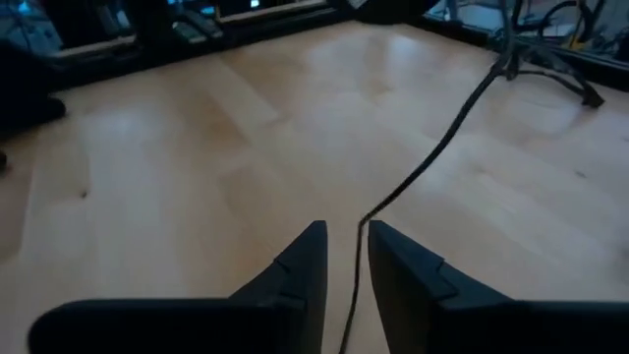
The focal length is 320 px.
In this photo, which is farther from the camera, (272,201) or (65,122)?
(65,122)

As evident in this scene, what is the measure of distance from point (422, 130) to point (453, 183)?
0.072 m

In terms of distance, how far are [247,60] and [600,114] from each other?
393 millimetres

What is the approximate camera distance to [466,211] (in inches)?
8.18

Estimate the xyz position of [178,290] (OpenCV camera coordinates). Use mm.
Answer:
(-77, 62, 177)

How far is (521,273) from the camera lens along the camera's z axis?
0.172m

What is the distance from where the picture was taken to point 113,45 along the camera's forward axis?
0.457 meters

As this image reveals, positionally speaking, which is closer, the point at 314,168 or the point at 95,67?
the point at 314,168

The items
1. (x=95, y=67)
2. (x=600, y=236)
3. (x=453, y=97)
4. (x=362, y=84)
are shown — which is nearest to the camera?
(x=600, y=236)

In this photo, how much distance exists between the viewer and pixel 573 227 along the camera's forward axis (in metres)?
0.193

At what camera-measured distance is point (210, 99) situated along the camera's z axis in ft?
1.149

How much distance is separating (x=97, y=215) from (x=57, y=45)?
0.690 m

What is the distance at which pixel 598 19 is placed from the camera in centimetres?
200.3

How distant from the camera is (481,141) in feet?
0.871

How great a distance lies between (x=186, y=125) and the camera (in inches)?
12.30

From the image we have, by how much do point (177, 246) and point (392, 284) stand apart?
16.1cm

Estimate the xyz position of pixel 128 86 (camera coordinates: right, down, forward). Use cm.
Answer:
(-23.3, -11.4, 39.3)
